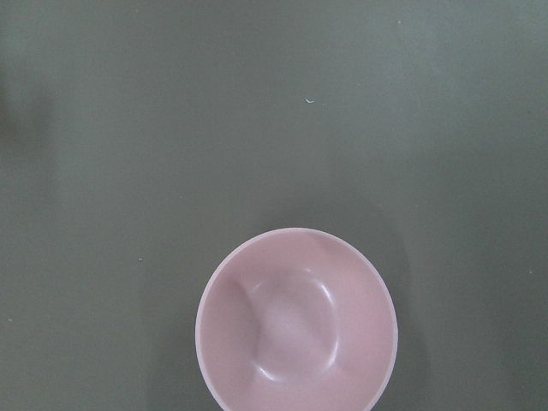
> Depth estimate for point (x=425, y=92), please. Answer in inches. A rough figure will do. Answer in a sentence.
From the lens, point (x=425, y=92) is about 15 in away.
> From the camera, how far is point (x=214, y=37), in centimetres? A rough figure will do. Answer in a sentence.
Point (x=214, y=37) appears at a camera distance of 36 cm.
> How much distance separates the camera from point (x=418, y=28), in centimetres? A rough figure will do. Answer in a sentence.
In this image, the depth of point (x=418, y=28) is roughly 39 cm.
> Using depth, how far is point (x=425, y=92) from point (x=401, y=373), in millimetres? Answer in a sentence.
The actual distance between point (x=425, y=92) and point (x=401, y=373) is close to 248 mm.
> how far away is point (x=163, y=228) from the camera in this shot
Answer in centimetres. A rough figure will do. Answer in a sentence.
Point (x=163, y=228) appears at a camera distance of 31 cm.
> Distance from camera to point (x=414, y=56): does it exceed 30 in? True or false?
false
